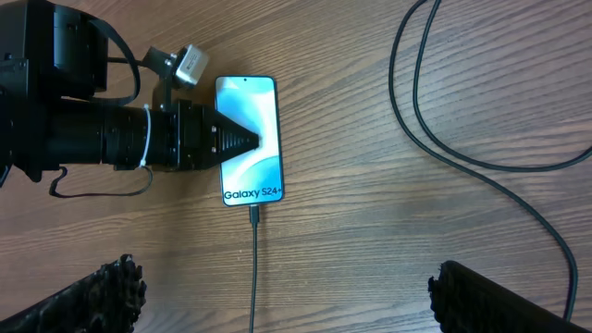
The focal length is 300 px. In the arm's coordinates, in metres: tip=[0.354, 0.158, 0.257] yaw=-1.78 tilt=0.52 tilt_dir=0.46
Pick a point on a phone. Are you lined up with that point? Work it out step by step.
Phone: at (252, 172)
Where the gripper would land: (371, 190)
Gap right in the image ≈ -0.143 m
Gap up in the image ≈ 0.019 m
Image right, in the arm's axes = (cos(yaw), sin(yaw)) = (cos(-1.78), sin(-1.78)) = (-0.208, -0.978)
Image up, in the arm's axes = (-sin(yaw), cos(yaw)) = (0.978, -0.208)
Move = gap right * image right + gap up * image up = -0.143 * (-0.208, -0.978) + 0.019 * (0.978, -0.208) = (0.048, 0.136) m
Target = tip + move = (0.354, 0.158) + (0.048, 0.136) = (0.402, 0.294) m
Length of the move = sqrt(0.048^2 + 0.136^2) = 0.144 m
Lined up (within 0.02 m)? 0.144 >= 0.02, so no
